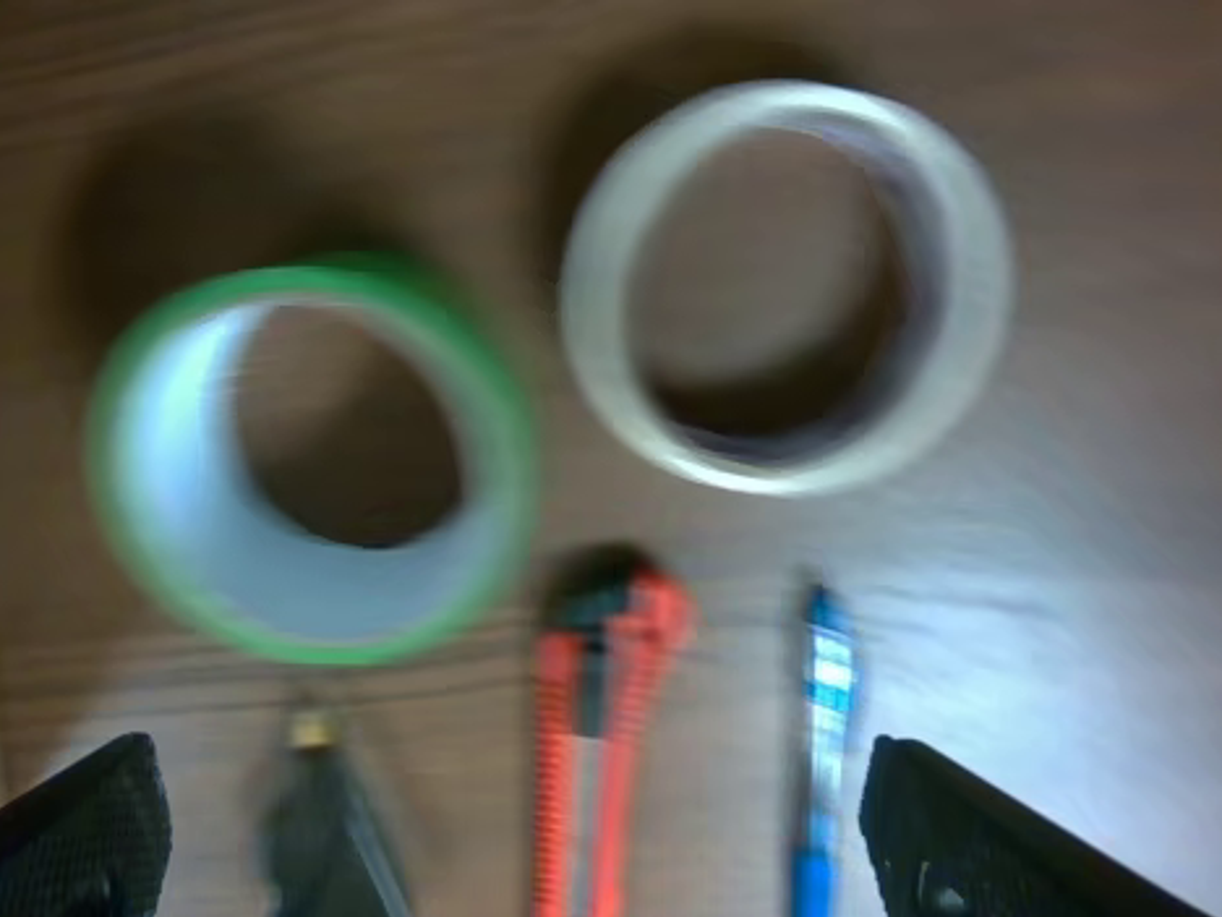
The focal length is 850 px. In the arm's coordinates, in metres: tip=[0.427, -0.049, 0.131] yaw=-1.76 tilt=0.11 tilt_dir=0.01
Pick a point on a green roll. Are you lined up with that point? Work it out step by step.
Green roll: at (306, 599)
Spot straight below the gripper: (537, 436)
Error right in the image ≈ -0.056 m
Error up in the image ≈ -0.034 m
Image right, in the arm's axes = (cos(yaw), sin(yaw)) = (cos(-1.76), sin(-1.76)) = (-0.188, -0.982)
Image up, in the arm's axes = (-sin(yaw), cos(yaw)) = (0.982, -0.188)
Move = error right × image right + error up × image up = -0.056 × (-0.188, -0.982) + (-0.034) × (0.982, -0.188) = (-0.023, 0.061) m
New position = tip + move = (0.427, -0.049) + (-0.023, 0.061) = (0.404, 0.012) m
Length of the move = √((-0.023)² + 0.061²) = 0.065 m
Lined up (within 0.02 m)? 0.065 ≥ 0.02, so no
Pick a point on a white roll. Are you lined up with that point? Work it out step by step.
White roll: at (909, 403)
Spot straight below the gripper: (537, 436)
Error right in the image ≈ 0.088 m
Error up in the image ≈ 0.016 m
Image right, in the arm's axes = (cos(yaw), sin(yaw)) = (cos(-1.76), sin(-1.76)) = (-0.188, -0.982)
Image up, in the arm's axes = (-sin(yaw), cos(yaw)) = (0.982, -0.188)
Move = error right × image right + error up × image up = 0.088 × (-0.188, -0.982) + 0.016 × (0.982, -0.188) = (-0.001, -0.089) m
New position = tip + move = (0.427, -0.049) + (-0.001, -0.089) = (0.426, -0.138) m
Length of the move = √((-0.001)² + (-0.089)²) = 0.089 m
Lined up (within 0.02 m)? 0.089 ≥ 0.02, so no
